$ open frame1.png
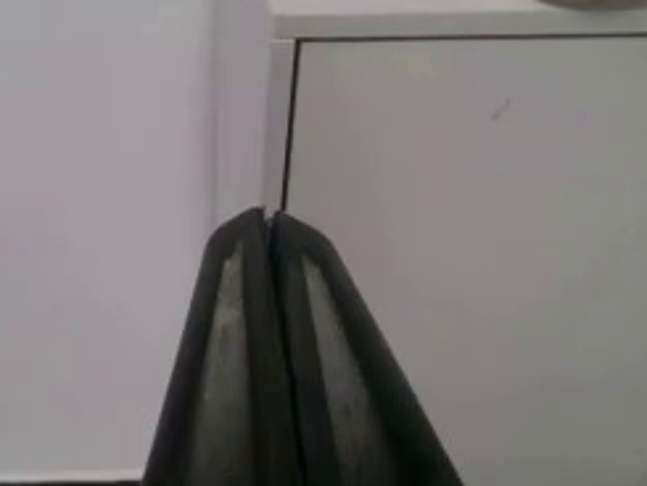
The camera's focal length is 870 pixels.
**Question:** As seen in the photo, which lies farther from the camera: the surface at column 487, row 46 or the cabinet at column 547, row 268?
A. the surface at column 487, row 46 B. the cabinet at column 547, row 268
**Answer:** B

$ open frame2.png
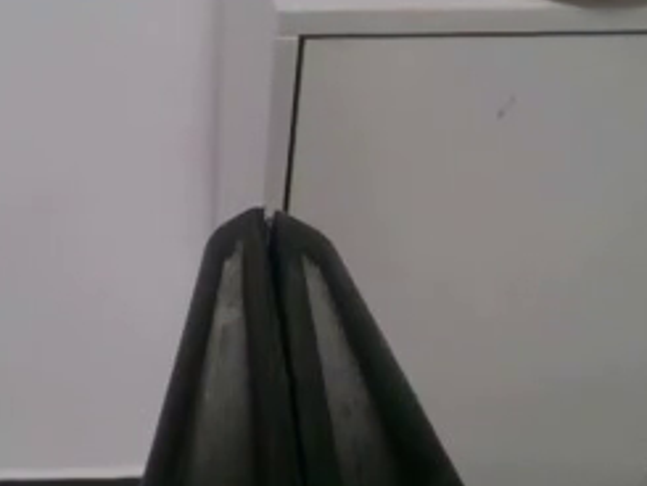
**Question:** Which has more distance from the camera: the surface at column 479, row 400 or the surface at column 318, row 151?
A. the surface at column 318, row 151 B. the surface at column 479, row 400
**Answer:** B

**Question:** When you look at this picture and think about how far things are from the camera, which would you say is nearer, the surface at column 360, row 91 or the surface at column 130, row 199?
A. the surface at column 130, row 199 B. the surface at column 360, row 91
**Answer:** B

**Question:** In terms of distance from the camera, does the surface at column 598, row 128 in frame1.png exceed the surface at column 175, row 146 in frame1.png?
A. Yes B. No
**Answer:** B

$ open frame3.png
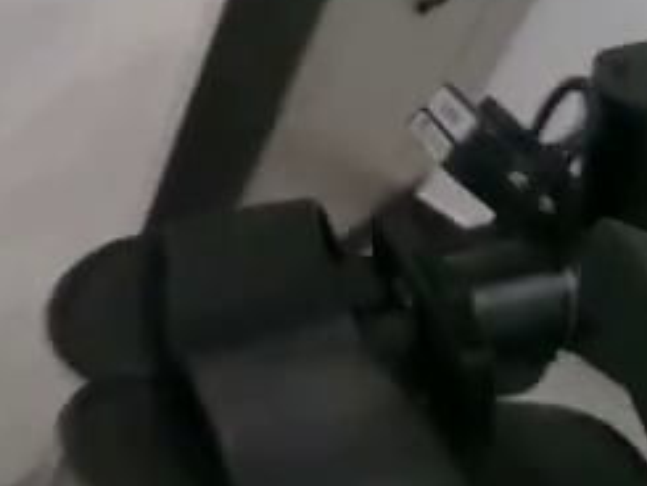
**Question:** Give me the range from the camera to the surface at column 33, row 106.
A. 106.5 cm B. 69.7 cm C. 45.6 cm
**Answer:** C

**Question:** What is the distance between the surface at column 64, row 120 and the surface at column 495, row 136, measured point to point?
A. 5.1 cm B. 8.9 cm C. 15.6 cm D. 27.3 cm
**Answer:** D

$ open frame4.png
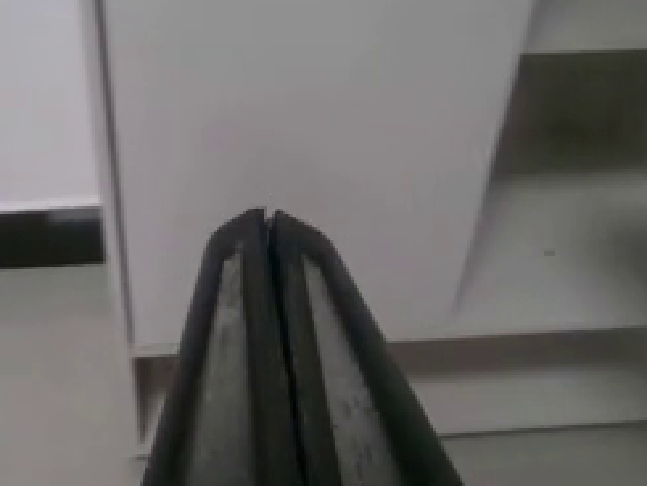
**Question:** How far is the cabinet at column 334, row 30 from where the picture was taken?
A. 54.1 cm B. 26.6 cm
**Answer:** A

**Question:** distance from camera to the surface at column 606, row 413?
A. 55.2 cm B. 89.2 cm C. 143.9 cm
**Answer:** B

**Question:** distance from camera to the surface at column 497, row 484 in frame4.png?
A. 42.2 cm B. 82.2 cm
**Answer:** B

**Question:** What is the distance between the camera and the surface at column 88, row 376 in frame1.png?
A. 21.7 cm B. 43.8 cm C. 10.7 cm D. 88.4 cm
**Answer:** D

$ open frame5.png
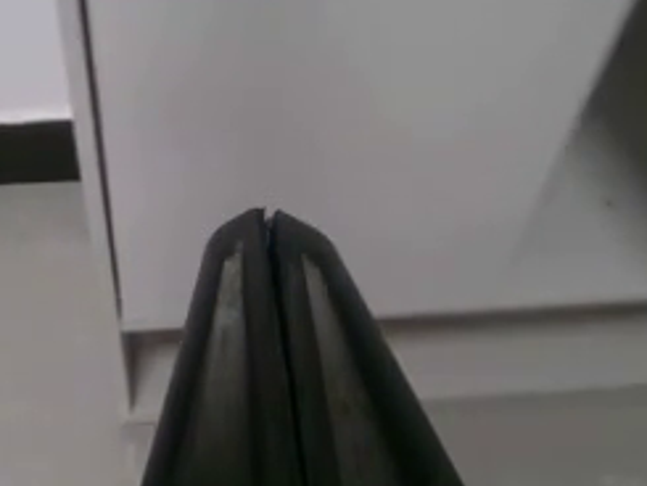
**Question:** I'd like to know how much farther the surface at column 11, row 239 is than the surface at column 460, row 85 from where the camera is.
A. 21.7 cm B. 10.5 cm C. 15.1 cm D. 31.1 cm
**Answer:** D

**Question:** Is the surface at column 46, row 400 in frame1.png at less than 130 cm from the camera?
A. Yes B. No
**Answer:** A

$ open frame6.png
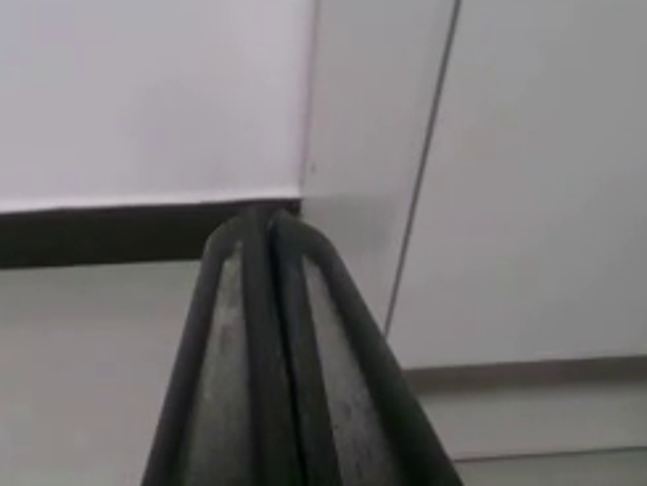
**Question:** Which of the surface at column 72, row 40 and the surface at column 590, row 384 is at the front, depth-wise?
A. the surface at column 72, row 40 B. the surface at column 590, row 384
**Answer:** A

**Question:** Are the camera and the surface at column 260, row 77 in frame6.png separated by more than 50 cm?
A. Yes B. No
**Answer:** A

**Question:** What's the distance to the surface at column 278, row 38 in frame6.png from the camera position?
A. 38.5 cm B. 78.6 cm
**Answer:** B

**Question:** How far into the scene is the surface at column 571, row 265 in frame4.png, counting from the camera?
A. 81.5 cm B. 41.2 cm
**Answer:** A

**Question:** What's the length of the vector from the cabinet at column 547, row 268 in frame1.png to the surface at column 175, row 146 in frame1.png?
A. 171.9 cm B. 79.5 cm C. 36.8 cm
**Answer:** C

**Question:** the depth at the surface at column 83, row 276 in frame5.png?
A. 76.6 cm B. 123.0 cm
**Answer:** A

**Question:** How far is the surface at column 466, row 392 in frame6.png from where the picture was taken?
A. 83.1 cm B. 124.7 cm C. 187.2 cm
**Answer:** A

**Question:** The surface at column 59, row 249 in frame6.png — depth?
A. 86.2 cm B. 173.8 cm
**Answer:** A

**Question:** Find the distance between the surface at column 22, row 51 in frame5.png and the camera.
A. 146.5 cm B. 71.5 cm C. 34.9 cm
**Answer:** B

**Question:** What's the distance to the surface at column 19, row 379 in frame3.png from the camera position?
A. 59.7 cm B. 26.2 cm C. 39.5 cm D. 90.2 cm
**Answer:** A

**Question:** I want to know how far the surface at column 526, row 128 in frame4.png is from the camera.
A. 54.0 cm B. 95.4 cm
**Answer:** B

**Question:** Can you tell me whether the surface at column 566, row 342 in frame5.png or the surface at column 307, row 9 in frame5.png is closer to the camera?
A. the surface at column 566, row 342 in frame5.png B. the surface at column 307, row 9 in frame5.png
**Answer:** B

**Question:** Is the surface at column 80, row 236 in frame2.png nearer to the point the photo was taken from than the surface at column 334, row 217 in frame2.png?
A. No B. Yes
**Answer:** A

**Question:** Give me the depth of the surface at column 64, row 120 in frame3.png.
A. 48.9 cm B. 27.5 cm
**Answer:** A

